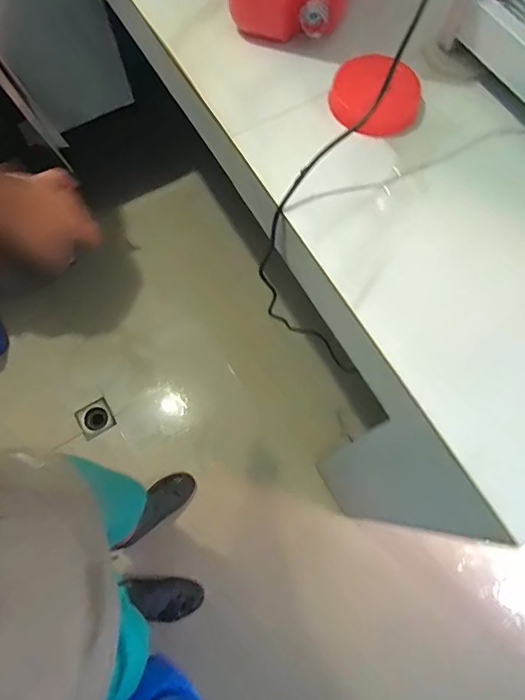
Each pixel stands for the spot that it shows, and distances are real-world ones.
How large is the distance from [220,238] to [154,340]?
0.426 m

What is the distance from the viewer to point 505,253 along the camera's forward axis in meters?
0.587

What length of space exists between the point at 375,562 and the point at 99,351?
1096 millimetres

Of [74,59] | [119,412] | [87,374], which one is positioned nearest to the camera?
[74,59]

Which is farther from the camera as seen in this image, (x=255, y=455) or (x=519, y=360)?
(x=255, y=455)

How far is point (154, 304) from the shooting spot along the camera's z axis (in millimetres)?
1504

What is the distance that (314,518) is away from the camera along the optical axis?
1.326 meters

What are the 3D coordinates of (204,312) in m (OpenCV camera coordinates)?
(-0.206, -0.132, 1.537)

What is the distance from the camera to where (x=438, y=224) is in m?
0.603

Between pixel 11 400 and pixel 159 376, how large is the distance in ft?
1.588

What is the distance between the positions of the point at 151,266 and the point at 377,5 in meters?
0.951

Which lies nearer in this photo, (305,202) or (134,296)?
(305,202)

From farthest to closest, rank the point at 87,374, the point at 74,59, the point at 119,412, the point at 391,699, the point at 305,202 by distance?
the point at 87,374 → the point at 119,412 → the point at 391,699 → the point at 74,59 → the point at 305,202

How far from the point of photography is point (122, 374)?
1527 millimetres

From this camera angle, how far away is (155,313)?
1513 mm

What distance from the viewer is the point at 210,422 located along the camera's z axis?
156.8 centimetres

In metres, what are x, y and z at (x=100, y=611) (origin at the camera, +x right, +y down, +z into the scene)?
(-0.198, 0.320, 0.528)

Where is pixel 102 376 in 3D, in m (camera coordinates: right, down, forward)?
(-0.560, 0.092, 1.509)

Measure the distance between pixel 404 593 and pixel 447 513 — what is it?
40.5 centimetres

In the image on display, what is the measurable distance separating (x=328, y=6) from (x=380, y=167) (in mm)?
239

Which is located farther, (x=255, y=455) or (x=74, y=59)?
(x=255, y=455)

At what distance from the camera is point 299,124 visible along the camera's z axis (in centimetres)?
61.4

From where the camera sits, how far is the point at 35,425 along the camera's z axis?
1.463 meters
